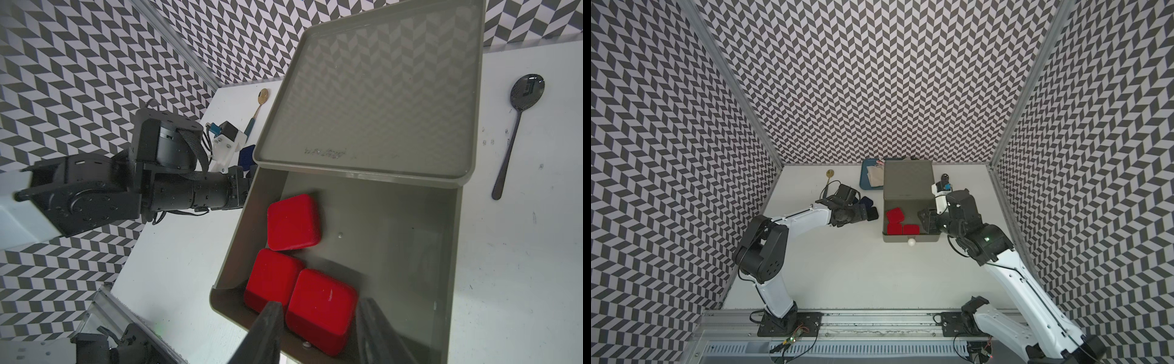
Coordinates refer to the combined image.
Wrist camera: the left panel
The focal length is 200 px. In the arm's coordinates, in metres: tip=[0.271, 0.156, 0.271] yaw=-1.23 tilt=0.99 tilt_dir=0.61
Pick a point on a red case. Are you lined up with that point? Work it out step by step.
Red case: pixel (320, 311)
Going straight down, the gripper lands at: (374, 303)
Gap right in the image ~ -0.031 m
Gap up in the image ~ -0.005 m
Image right, in the arm's axes = (cos(yaw), sin(yaw)) = (cos(-1.23), sin(-1.23)) = (0.334, -0.942)
Image up, in the arm's axes = (-sin(yaw), cos(yaw)) = (0.942, 0.334)
Move = gap right * image right + gap up * image up = -0.031 * (0.334, -0.942) + (-0.005) * (0.942, 0.334) = (-0.015, 0.028) m
New position = tip + move = (0.271, 0.156) + (-0.015, 0.028) = (0.256, 0.184) m
Length of the move = sqrt((-0.015)**2 + 0.028**2) = 0.032 m
Lined up (within 0.02 m)? 0.032 >= 0.02, so no
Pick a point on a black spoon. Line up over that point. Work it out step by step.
Black spoon: pixel (517, 125)
Going straight down, the gripper lands at: (374, 303)
Gap right in the image ~ 0.251 m
Gap up in the image ~ 0.238 m
Image right, in the arm's axes = (cos(yaw), sin(yaw)) = (cos(-1.23), sin(-1.23)) = (0.334, -0.942)
Image up, in the arm's axes = (-sin(yaw), cos(yaw)) = (0.942, 0.334)
Move = gap right * image right + gap up * image up = 0.251 * (0.334, -0.942) + 0.238 * (0.942, 0.334) = (0.308, -0.157) m
New position = tip + move = (0.271, 0.156) + (0.308, -0.157) = (0.579, -0.001) m
Length of the move = sqrt(0.308**2 + (-0.157)**2) = 0.346 m
Lined up before moving (within 0.02 m)? 0.346 >= 0.02, so no
